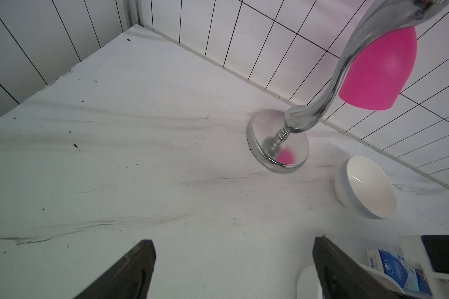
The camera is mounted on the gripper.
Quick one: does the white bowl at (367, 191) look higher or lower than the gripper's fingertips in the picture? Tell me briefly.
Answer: In the picture, the white bowl at (367, 191) appears higher than the gripper's fingertips.
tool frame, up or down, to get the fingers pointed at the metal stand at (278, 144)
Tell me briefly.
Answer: Move down.
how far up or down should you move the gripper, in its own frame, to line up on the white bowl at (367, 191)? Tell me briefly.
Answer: The gripper should go 0.156 meters down.
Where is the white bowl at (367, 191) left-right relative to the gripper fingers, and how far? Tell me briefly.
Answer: Maybe 0.311 meters right.
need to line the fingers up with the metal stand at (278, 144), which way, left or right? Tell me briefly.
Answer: Right.
